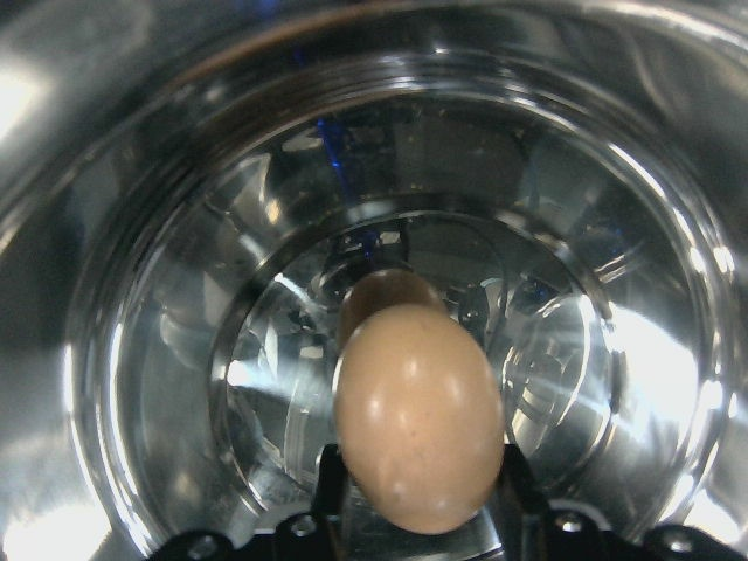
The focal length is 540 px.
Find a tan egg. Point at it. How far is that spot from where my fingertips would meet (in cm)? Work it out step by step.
Where the fingertips would meet: at (418, 476), depth ≈ 16.0 cm
Tan egg: at (418, 411), depth ≈ 12.8 cm
Ahead = object depth - fingertip depth = 12.8 - 16.0 = -3.2 cm
Right of the fingertips ≈ -0.2 cm
Down from the fingertips ≈ -2.7 cm
Straight-line distance = √(ahead² + right² + down²) = √((-3.2)² + (-0.2)² + (-2.7)²) = 4.2 cm
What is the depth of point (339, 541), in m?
0.115
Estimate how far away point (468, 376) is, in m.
0.135
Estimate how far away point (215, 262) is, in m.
0.183
